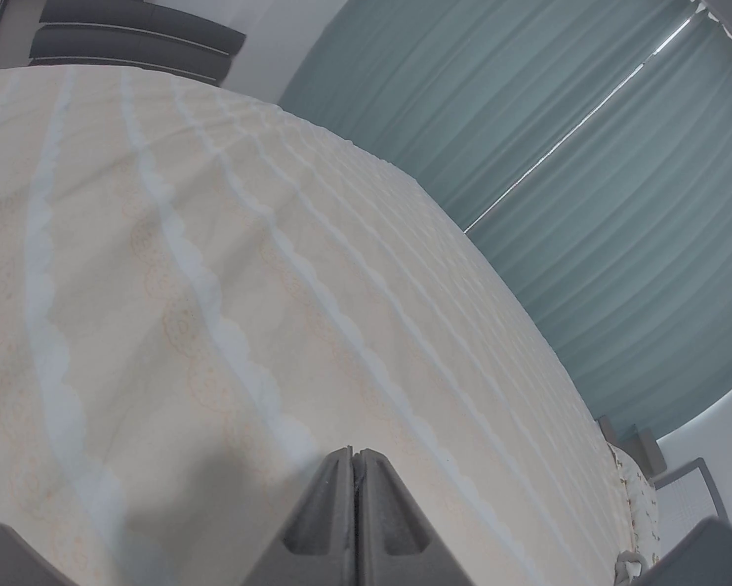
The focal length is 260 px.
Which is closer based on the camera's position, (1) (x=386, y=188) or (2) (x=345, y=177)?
(2) (x=345, y=177)

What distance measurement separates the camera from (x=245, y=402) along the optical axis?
9.5 cm

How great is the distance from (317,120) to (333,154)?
1438mm

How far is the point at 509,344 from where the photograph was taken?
0.432m

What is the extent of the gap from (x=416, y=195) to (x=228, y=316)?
0.801m

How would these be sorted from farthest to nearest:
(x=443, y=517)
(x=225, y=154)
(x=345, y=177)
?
(x=345, y=177), (x=225, y=154), (x=443, y=517)

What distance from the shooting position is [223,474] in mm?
70

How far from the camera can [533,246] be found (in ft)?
3.689

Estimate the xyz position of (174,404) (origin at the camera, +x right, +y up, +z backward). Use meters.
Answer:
(-0.072, -0.040, -0.075)

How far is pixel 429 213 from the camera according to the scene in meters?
0.726

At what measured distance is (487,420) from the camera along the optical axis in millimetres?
213

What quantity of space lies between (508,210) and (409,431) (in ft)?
4.288

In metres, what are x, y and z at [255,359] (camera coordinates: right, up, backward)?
(-0.052, -0.031, -0.111)

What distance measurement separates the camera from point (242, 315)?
12.2 cm

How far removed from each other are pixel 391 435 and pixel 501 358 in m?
0.286

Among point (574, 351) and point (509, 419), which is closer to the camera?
point (509, 419)

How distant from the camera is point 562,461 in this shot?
289 mm

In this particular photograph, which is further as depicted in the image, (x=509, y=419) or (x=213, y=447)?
(x=509, y=419)

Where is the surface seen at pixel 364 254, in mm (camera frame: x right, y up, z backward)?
(-1, 39, -258)

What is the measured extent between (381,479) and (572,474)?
47.4cm

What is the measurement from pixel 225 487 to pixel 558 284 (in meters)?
1.432

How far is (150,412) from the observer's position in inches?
2.64

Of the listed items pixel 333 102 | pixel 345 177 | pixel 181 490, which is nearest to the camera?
pixel 181 490
